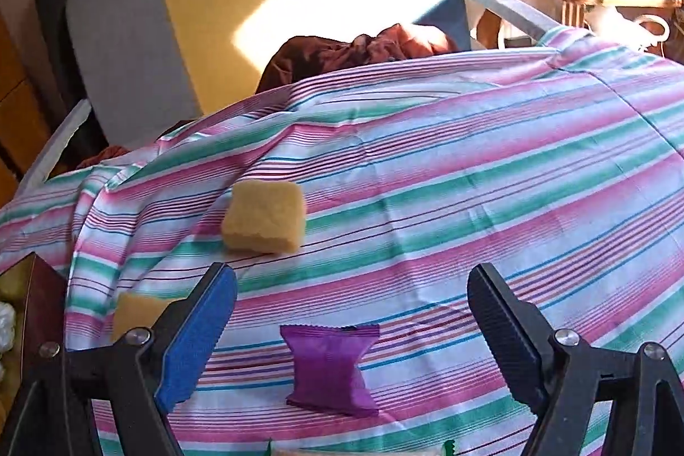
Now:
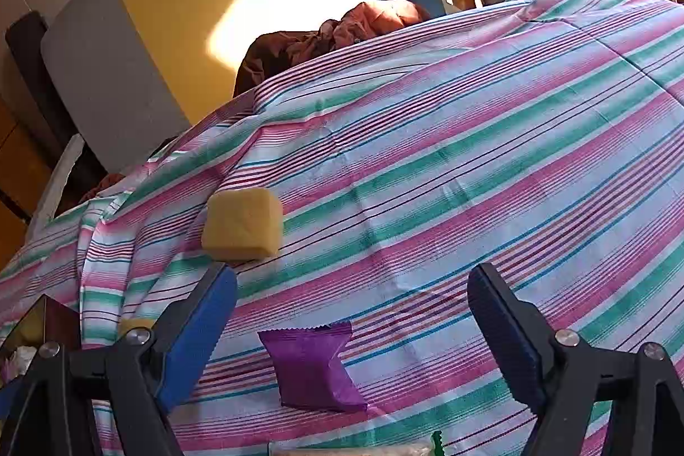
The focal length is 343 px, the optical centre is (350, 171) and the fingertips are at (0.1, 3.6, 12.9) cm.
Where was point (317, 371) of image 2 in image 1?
[342, 370]
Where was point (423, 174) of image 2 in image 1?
[451, 195]
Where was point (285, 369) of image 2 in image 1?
[306, 366]
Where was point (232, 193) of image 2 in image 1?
[259, 183]
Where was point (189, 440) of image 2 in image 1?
[179, 429]
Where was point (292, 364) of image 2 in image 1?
[314, 361]
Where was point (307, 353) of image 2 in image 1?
[332, 351]
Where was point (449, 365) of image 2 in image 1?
[463, 379]
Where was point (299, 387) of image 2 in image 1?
[317, 385]
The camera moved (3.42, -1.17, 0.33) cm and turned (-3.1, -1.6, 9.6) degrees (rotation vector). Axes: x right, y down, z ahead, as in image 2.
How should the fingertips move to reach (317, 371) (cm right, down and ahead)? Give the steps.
In image 1: (342, 370)
Lens distortion: too large to triangulate
Depth ~ 16.1 cm
Right of the camera ~ -1.8 cm
Down from the camera ~ 10.8 cm
From the fingertips = (right, down, depth) - fingertips = (-1.8, 10.8, 16.1) - (0.1, 3.6, 12.9) = (-1.9, 7.2, 3.2) cm
Between the fingers? no
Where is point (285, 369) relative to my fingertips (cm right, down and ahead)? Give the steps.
In image 1: (306, 366)
Lens distortion: too large to triangulate
Depth ~ 16.5 cm
Right of the camera ~ -3.6 cm
Down from the camera ~ 11.0 cm
From the fingertips = (right, down, depth) - fingertips = (-3.6, 11.0, 16.5) - (0.1, 3.6, 12.9) = (-3.7, 7.4, 3.6) cm
Between the fingers? no
